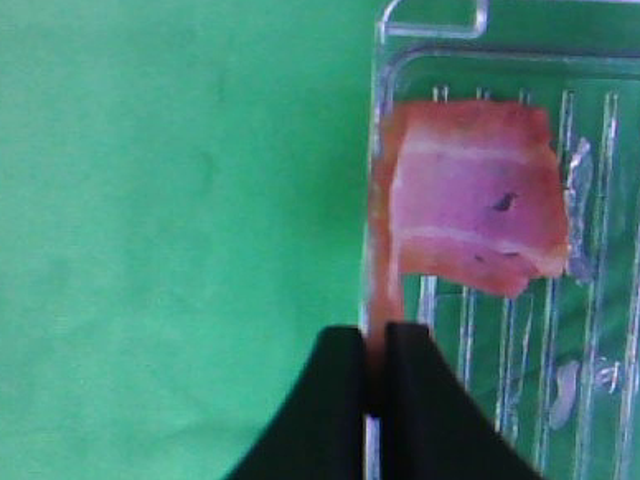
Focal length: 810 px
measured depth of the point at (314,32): 0.202 m
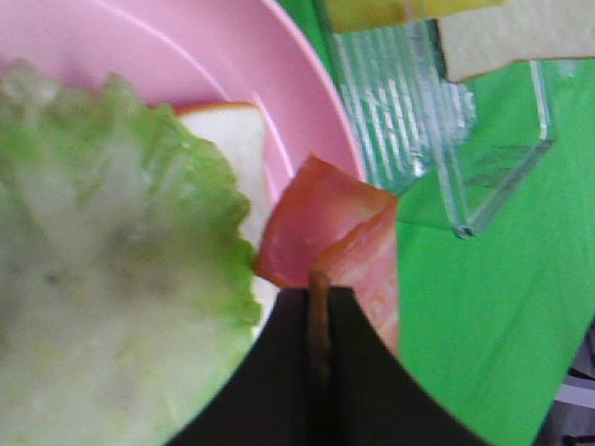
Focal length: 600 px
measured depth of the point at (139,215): 0.150 m
